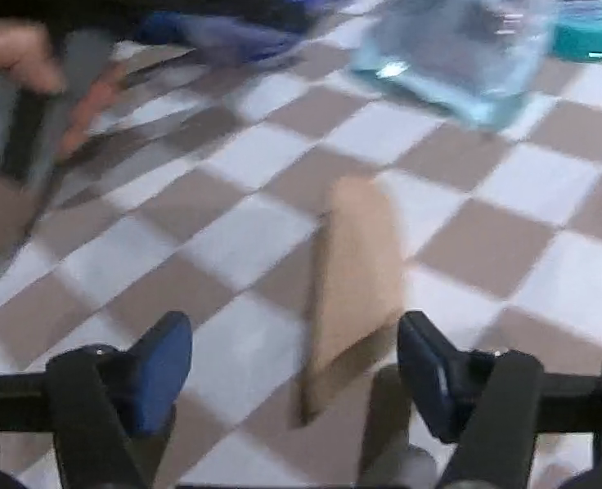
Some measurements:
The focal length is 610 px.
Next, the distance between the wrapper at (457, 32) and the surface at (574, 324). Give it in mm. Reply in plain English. About 147 mm.
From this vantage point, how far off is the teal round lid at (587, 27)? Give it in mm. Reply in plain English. It's about 262 mm away.
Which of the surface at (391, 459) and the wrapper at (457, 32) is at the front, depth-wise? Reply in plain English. The surface at (391, 459), I think.
